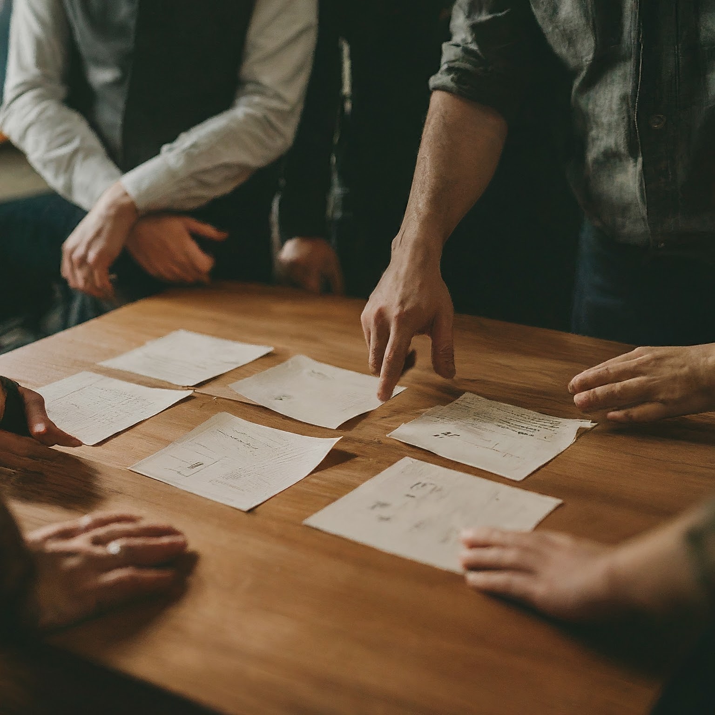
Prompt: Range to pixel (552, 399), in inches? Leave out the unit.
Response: 57.3

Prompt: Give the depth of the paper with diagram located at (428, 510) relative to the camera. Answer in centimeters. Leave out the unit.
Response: 119.6

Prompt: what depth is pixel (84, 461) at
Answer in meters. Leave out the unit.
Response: 1.306

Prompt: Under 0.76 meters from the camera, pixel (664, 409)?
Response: No

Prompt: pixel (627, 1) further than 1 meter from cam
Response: Yes

